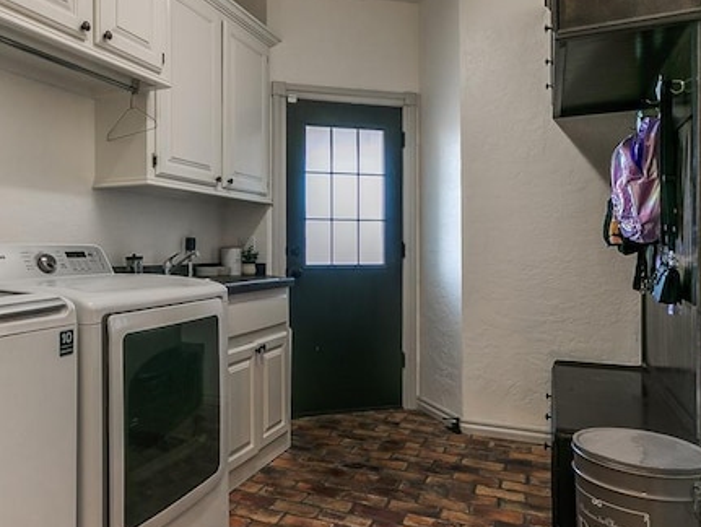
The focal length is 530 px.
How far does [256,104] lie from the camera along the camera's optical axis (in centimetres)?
308

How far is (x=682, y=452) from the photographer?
1648 millimetres

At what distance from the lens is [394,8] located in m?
3.54

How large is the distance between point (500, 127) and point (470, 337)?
4.02ft

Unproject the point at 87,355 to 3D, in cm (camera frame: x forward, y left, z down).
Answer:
(136, 70, 24)

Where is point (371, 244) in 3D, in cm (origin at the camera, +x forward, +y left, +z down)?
(361, -13, -13)

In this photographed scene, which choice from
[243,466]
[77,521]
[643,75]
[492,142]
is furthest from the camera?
[492,142]

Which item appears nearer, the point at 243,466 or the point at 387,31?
the point at 243,466

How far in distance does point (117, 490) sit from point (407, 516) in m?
1.22

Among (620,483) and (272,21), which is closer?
(620,483)

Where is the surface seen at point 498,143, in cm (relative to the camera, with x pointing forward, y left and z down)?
(314, -84, -69)

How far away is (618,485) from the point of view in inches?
62.3

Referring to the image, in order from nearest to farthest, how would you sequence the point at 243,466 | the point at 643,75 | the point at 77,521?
the point at 77,521 → the point at 643,75 → the point at 243,466

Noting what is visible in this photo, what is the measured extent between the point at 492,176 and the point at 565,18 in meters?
1.47

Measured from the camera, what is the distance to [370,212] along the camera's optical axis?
3606 mm

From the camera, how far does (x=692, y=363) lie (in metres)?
1.88

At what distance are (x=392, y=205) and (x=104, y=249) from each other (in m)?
1.92

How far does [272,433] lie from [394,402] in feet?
3.84

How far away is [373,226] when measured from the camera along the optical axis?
3.62 metres

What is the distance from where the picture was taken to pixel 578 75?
6.79 ft

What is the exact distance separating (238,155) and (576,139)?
1.83m

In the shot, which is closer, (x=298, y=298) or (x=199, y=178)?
(x=199, y=178)

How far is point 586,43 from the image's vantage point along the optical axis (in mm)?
1774
